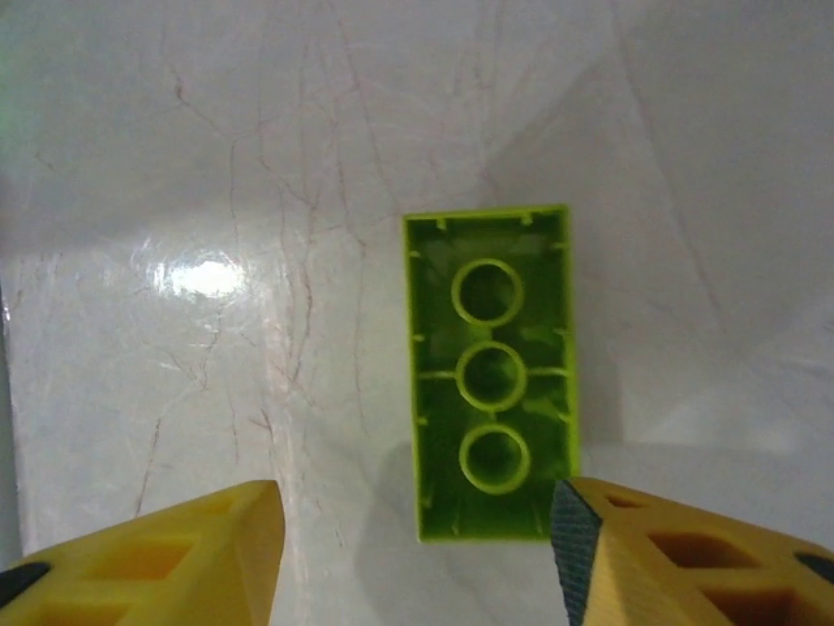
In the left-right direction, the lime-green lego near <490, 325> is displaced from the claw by 1.3 centimetres right.
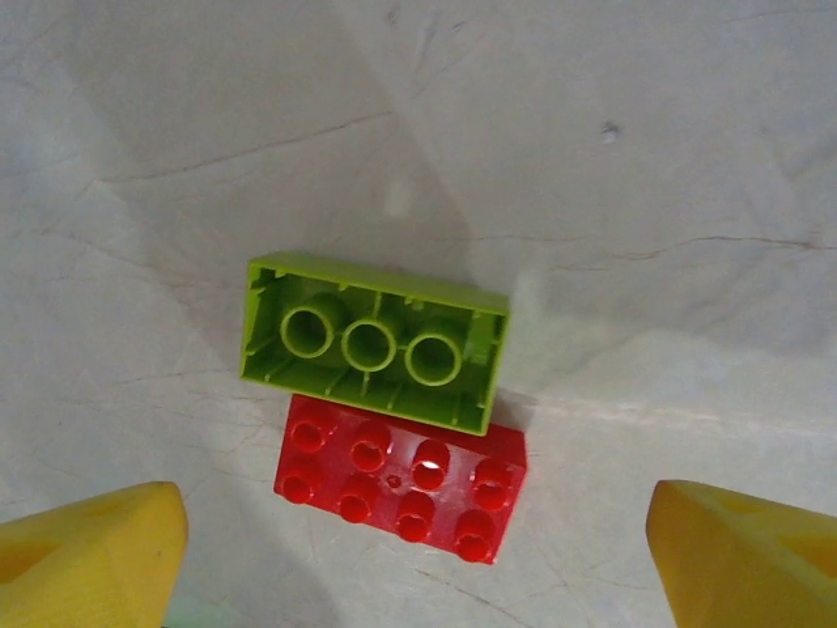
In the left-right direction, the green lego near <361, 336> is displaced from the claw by 1.3 centimetres left.
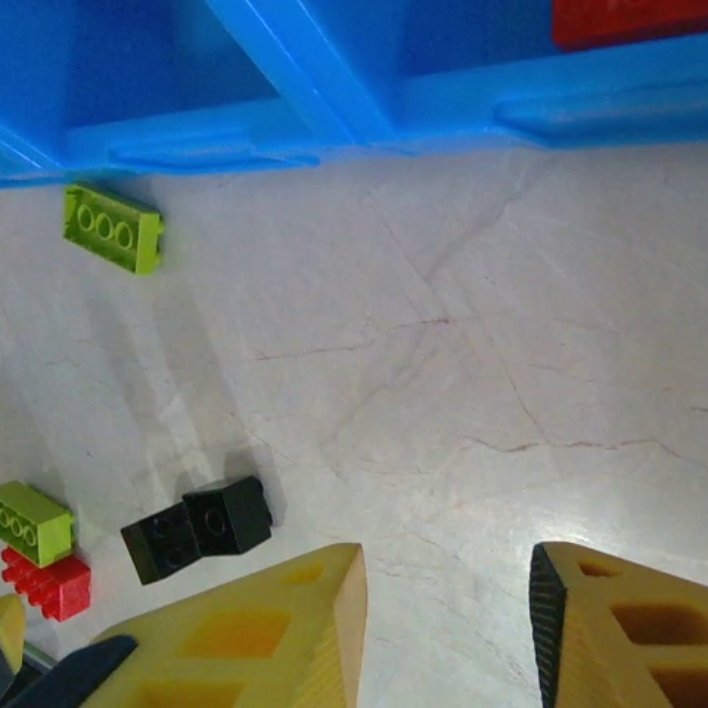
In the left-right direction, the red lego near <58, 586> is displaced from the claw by 24.4 centimetres left.
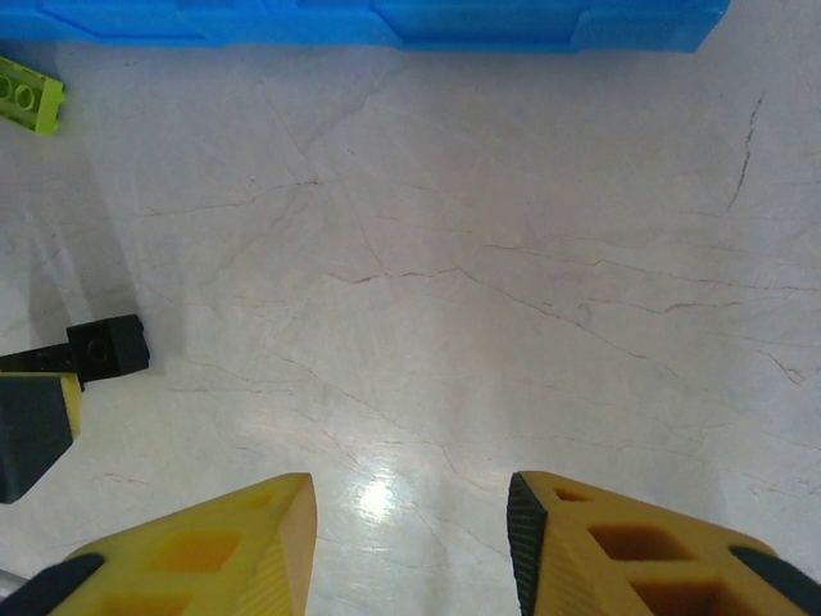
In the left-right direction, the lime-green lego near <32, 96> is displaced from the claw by 20.6 centimetres left.
